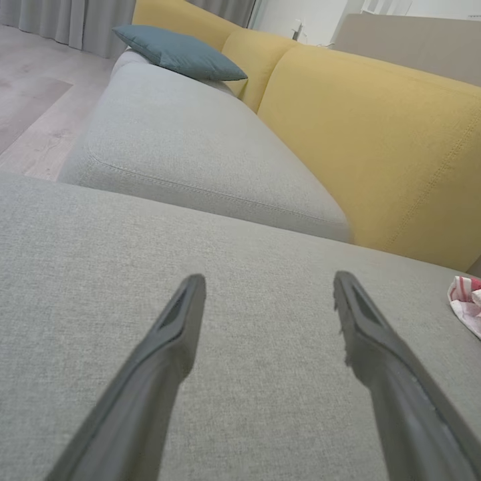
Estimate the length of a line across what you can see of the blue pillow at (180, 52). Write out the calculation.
Real size ≈ 67.0 cm
Edges: (113, 28), (247, 77)
Size in pixels = √((247 - 113)² + (77 - 28)²) = 143 px
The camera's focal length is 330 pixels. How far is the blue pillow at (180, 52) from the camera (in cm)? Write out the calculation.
Distance from the camera = focal length × real size / size in pixels = 330 × 67.0 / 143 = 154.6 cm
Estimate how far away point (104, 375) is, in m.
0.176
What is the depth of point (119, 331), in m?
0.201
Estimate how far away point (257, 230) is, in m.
0.405
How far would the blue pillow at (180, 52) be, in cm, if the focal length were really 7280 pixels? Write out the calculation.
Distance from the camera = focal length × real size / size in pixels = 7280 × 67.0 / 143 = 3410.9 cm
